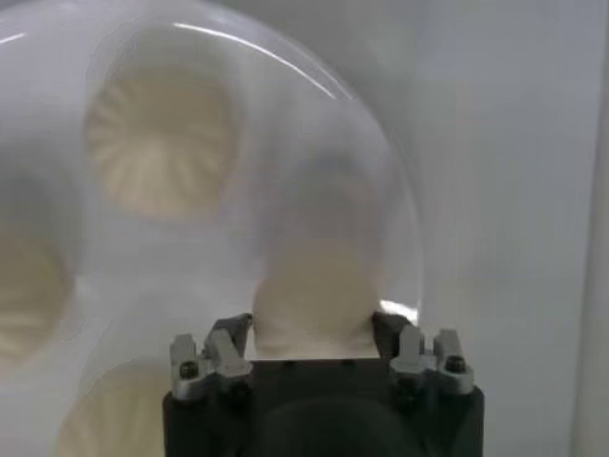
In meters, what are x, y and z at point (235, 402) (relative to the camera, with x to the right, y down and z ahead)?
(-0.025, 0.062, 0.144)

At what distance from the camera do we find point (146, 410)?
0.210 meters

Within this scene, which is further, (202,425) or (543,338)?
(543,338)

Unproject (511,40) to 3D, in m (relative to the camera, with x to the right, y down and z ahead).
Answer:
(0.147, -0.133, 0.291)

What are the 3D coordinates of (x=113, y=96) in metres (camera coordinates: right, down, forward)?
(-0.096, -0.066, 0.204)

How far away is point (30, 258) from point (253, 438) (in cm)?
16.9

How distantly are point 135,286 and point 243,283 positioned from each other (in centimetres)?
6.4

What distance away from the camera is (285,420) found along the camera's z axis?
5.16 inches

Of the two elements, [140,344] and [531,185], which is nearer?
[140,344]

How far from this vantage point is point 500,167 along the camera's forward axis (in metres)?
0.297

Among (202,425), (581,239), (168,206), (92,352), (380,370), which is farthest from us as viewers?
(581,239)

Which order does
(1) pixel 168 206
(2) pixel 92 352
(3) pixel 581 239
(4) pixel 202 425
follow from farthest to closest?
(3) pixel 581 239, (2) pixel 92 352, (1) pixel 168 206, (4) pixel 202 425

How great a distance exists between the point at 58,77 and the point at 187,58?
6.8 centimetres

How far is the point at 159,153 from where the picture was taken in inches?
7.90

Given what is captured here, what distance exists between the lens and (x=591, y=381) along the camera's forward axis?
324 millimetres

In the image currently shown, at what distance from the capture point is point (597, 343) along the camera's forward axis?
321mm

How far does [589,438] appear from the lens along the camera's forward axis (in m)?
0.330

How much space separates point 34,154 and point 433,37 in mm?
257

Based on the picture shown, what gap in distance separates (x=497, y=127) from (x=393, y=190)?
0.105m

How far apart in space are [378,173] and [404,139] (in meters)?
0.043

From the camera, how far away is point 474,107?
11.35 inches

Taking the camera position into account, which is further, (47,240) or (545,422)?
(545,422)

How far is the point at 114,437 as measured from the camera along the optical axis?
7.90 inches
